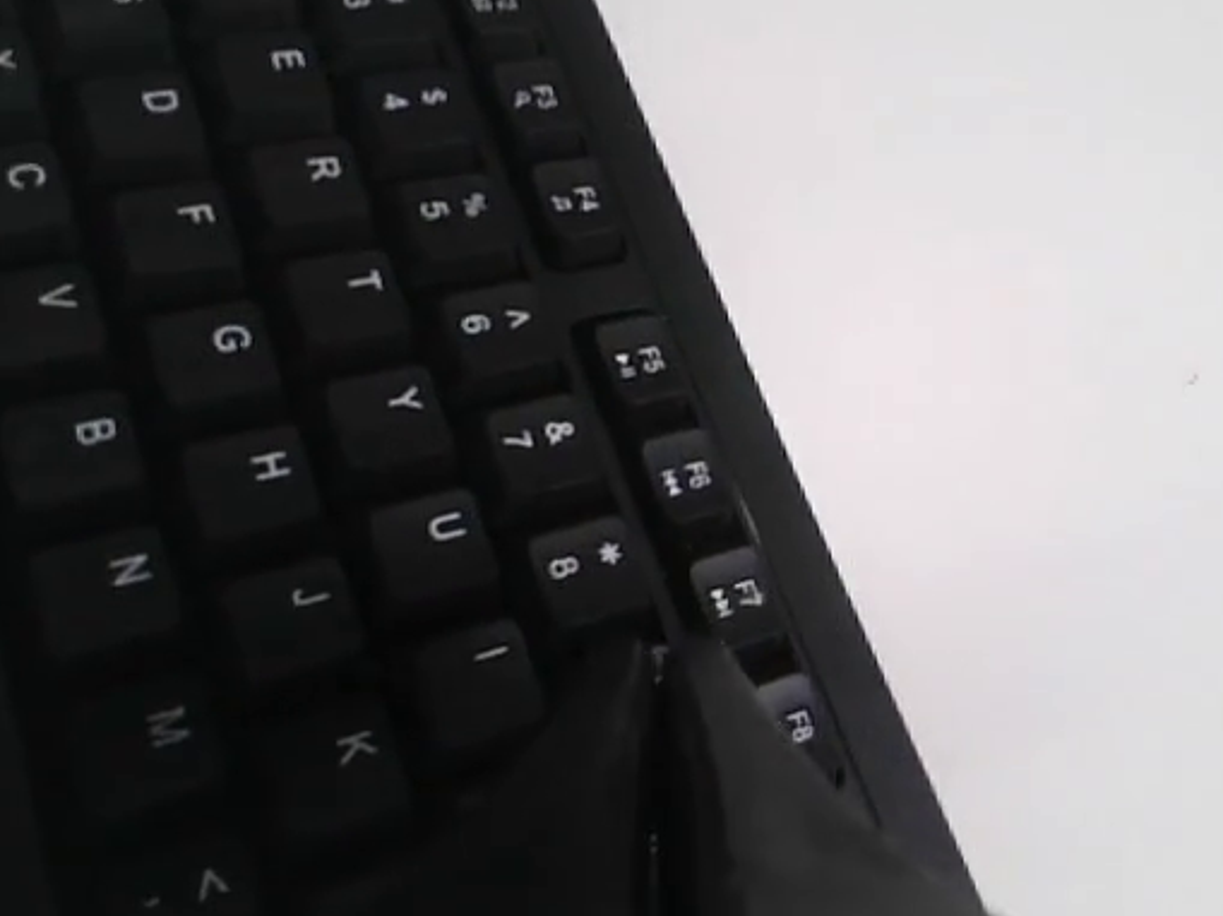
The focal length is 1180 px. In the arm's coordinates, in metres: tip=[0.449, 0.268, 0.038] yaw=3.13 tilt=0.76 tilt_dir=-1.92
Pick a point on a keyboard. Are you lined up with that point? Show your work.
Keyboard: at (315, 385)
Going straight down, the gripper lands at: (569, 805)
Error right in the picture ≈ -0.037 m
Error up in the picture ≈ 0.054 m
Picture right, in the arm's axes = (cos(yaw), sin(yaw)) = (cos(3.13), sin(3.13)) = (-1.000, 0.012)
Picture up, in the arm's axes = (-sin(yaw), cos(yaw)) = (-0.012, -1.000)
Move = error right * picture right + error up * picture up = -0.037 * (-1.000, 0.012) + 0.054 * (-0.012, -1.000) = (0.036, -0.054) m
Goal = tip + move = (0.449, 0.268) + (0.036, -0.054) = (0.485, 0.214) m
Distance to move = sqrt(0.036^2 + (-0.054)^2) = 0.065 m
Lined up (within 0.02 m)? 0.065 >= 0.02, so no
